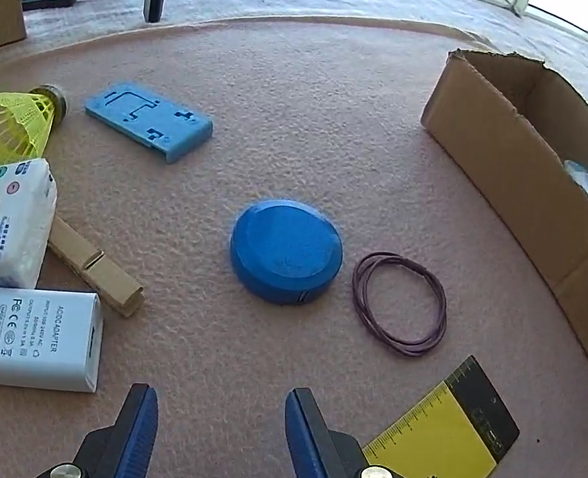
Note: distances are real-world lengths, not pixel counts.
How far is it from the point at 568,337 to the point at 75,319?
0.264m

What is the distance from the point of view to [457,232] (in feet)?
0.763

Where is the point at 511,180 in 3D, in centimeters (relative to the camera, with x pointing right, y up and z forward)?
(13.8, 3.9, 23.4)

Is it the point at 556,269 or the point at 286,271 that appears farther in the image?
the point at 556,269

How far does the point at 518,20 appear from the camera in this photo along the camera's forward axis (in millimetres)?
721

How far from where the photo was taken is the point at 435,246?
221 mm

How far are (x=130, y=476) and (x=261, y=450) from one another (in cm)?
7.2

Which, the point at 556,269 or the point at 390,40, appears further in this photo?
the point at 390,40

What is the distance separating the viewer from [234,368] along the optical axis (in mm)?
154

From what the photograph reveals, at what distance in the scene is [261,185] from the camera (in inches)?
8.46

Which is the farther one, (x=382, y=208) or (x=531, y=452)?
(x=382, y=208)

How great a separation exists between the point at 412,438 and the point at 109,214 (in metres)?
0.171

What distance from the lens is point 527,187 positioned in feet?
0.733

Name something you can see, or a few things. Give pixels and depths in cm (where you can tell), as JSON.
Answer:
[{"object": "blue disc", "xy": [285, 253], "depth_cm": 17.6}, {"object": "white charger", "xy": [38, 340], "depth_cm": 11.9}, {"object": "pink tabletop", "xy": [220, 179], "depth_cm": 21.1}, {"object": "purple rubber band", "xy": [399, 312]}]

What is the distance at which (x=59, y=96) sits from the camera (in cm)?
19.8

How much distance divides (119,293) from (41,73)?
8.08 inches

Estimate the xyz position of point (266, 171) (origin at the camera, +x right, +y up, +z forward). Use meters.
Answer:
(-0.014, 0.036, 0.222)

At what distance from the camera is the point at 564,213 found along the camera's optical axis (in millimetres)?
203
